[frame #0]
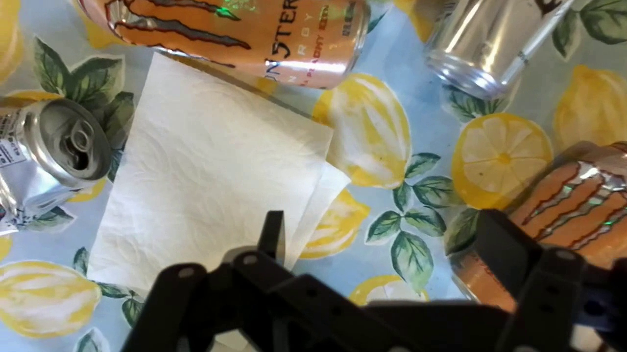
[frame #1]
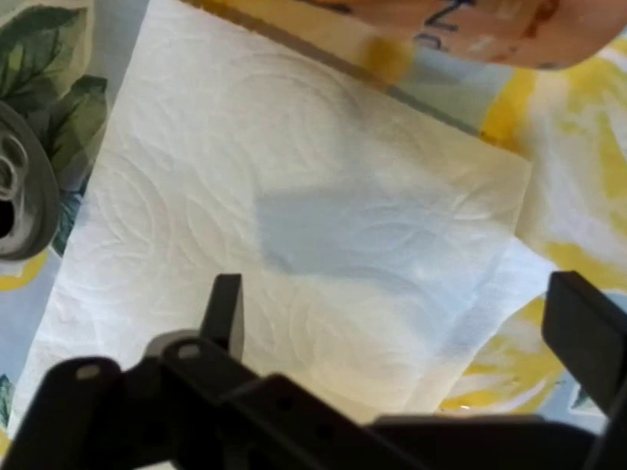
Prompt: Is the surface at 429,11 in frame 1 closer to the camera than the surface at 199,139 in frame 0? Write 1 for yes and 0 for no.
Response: 1

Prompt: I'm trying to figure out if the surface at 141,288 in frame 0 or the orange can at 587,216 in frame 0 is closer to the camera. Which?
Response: orange can at 587,216 in frame 0

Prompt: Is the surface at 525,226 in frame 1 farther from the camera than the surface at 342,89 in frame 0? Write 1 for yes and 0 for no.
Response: 0

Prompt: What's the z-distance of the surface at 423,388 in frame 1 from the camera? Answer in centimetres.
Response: 21.1

